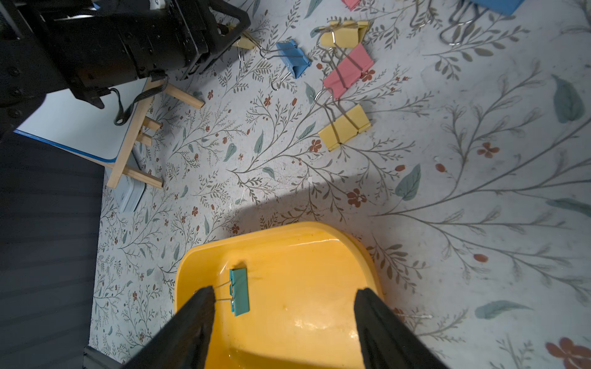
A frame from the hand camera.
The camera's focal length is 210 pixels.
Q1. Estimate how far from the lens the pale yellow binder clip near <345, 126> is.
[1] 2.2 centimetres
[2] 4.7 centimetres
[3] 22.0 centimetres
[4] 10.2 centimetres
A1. 3

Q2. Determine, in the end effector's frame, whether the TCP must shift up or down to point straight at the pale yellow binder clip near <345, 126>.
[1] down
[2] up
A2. 2

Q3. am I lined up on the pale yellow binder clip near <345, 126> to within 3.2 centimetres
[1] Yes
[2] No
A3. 2

